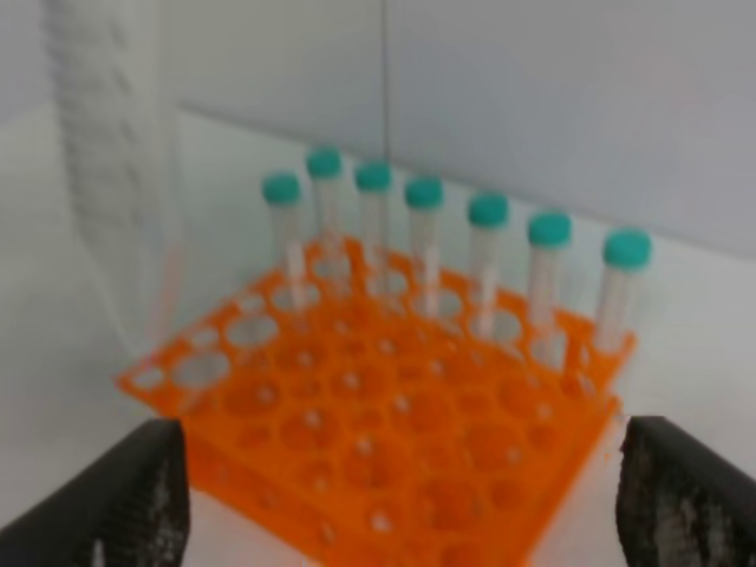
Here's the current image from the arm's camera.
How much space is there between your fingertips and the test tube near x=629, y=245?

About 240 mm.

Tell me the along-axis distance from the gripper's tips to the orange rack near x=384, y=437.

About 173 mm.

